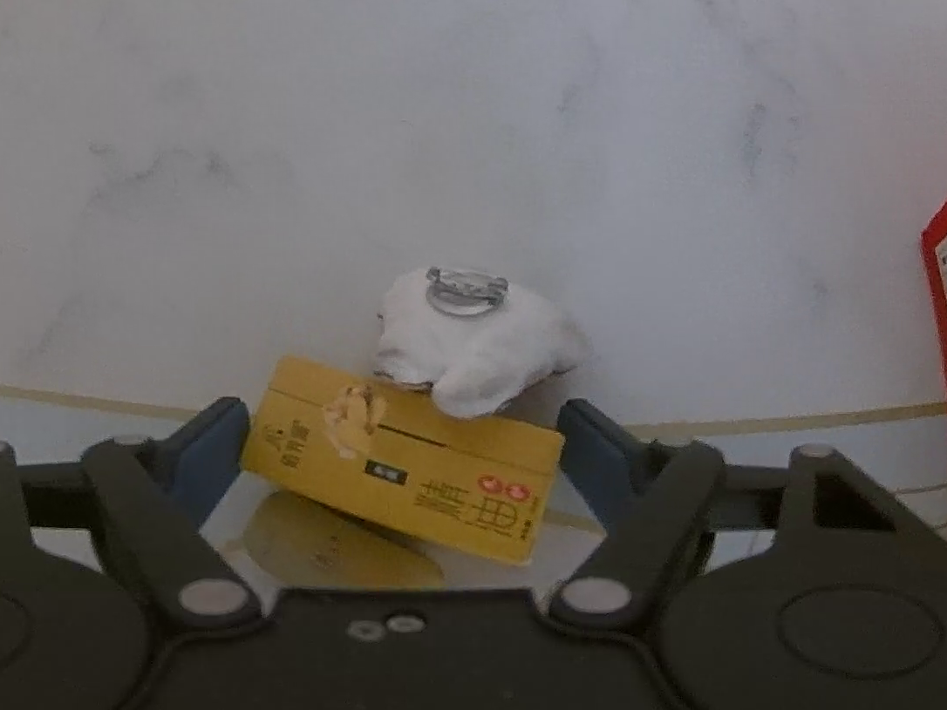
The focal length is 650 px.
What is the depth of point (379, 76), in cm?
23.1
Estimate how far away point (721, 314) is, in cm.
17.1
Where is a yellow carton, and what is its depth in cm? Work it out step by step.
Location: (370, 449)
Edges: (381, 525), (419, 394)
Size in pixels = √((419 − 381)² + (525 − 394)²) = 136 px
Actual size ≈ 3.1 cm
Depth = focal length × actual size ÷ size in pixels = 650 × 3.1 ÷ 136 = 14.8 cm
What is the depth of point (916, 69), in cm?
19.3
